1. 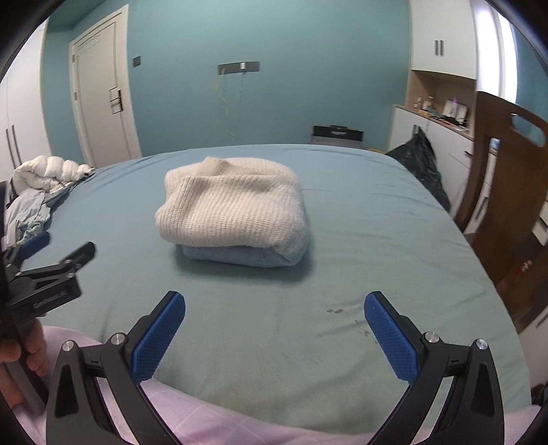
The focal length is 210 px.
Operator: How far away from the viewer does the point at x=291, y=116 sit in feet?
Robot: 4.6 feet or so.
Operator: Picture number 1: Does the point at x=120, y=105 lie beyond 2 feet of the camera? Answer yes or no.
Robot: yes
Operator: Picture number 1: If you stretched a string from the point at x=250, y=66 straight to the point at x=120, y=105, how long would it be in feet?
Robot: Looks like 4.0 feet.
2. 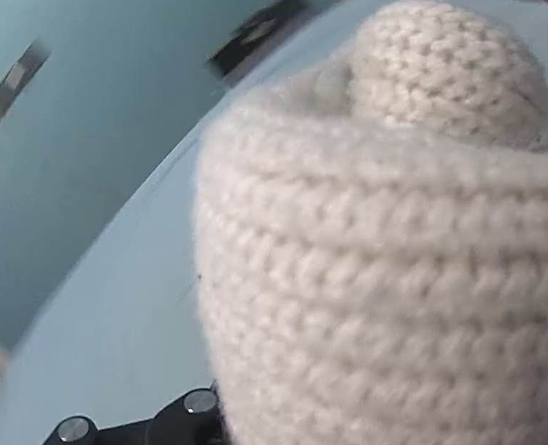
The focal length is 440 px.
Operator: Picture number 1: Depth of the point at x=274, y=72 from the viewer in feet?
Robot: It's about 4.0 feet away.
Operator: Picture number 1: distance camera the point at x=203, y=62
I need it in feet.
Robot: 3.7 feet.
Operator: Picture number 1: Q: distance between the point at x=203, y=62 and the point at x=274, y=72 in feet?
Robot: I get 1.8 feet.
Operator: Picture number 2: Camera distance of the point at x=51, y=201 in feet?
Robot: Its depth is about 5.6 feet.
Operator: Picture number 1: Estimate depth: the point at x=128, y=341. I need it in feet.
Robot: That's 0.2 feet.
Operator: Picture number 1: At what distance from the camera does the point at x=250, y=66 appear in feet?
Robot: Depth: 3.9 feet.
